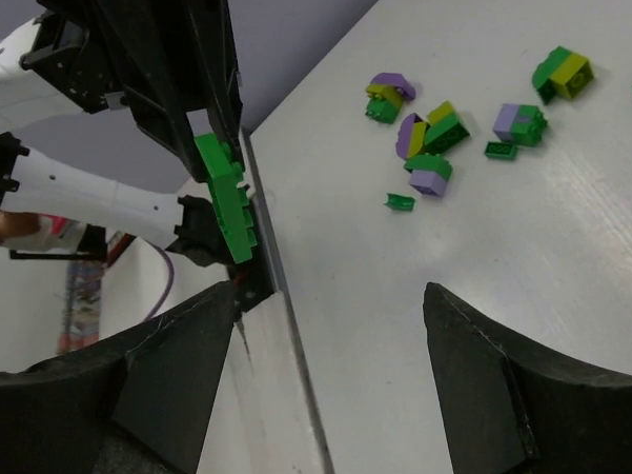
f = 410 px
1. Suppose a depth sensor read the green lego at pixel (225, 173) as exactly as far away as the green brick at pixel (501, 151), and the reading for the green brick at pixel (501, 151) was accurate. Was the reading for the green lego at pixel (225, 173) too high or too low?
too high
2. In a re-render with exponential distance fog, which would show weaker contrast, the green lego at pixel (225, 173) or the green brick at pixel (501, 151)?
the green brick
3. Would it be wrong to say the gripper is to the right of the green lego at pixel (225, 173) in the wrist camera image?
no
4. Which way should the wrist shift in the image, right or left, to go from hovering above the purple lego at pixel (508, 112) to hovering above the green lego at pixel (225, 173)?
left
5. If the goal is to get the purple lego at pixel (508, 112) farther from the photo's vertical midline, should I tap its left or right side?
left
